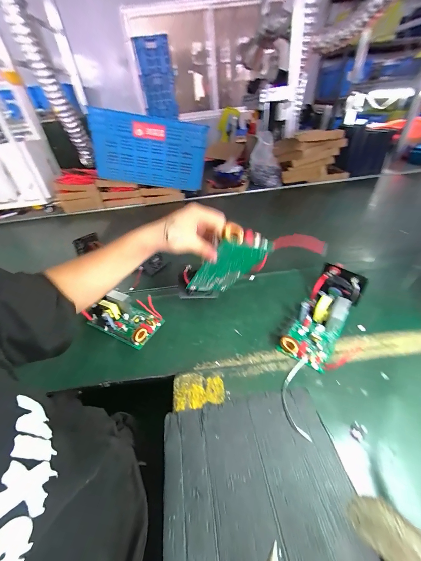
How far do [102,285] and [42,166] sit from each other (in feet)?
4.365

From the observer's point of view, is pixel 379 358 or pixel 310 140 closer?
pixel 379 358

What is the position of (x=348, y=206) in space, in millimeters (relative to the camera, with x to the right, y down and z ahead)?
(748, -398, 1228)

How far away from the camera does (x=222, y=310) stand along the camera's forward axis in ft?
1.942

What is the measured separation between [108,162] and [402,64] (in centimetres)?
169.8

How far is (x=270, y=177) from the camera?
130.8 centimetres

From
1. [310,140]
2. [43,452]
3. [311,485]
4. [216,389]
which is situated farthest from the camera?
[310,140]

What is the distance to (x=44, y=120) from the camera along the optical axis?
1503 millimetres

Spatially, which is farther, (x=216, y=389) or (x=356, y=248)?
(x=356, y=248)

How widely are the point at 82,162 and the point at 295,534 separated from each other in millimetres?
2137

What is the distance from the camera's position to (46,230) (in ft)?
4.739

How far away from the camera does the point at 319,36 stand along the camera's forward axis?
46.08 inches

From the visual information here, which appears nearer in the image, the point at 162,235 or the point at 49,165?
the point at 162,235

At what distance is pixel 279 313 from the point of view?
0.556 meters

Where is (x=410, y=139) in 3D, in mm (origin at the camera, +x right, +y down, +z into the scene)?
(1226, -863, 1391)

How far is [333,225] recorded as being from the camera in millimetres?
1299

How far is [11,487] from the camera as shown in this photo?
0.535ft

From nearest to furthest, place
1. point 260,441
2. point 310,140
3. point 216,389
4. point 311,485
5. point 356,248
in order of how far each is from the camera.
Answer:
1. point 311,485
2. point 260,441
3. point 216,389
4. point 310,140
5. point 356,248

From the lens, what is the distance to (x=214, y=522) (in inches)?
11.51

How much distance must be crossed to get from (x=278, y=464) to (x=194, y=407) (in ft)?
0.507

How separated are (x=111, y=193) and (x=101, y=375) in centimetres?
116.3

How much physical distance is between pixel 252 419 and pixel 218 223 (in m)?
0.331

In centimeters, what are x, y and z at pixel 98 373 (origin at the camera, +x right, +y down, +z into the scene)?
(-22.3, 18.4, 45.2)
